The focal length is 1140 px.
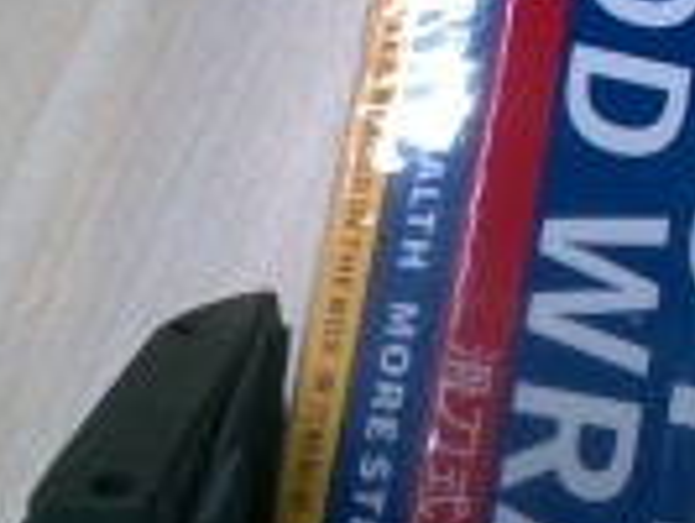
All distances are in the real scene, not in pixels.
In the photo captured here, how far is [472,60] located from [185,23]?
0.08 meters

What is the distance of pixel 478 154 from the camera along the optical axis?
76mm

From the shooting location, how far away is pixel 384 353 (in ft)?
0.25

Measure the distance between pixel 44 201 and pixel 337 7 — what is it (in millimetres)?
44

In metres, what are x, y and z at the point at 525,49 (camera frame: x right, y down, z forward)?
(0.012, -0.014, 0.077)

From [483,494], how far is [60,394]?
81 millimetres

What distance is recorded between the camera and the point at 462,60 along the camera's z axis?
78mm

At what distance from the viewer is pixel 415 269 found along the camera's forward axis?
76mm

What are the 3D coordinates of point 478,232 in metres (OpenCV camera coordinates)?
(0.009, -0.002, 0.075)

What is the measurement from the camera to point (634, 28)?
77 mm

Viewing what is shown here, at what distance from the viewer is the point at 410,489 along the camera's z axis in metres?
0.07

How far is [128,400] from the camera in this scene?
0.266 ft

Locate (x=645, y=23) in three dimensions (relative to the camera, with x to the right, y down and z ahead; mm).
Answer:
(21, -16, 77)

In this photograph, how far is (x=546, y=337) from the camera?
0.07 m

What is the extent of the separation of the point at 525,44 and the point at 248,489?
3.6 centimetres

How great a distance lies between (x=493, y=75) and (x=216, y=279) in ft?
0.24

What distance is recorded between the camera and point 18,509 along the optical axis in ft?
0.46
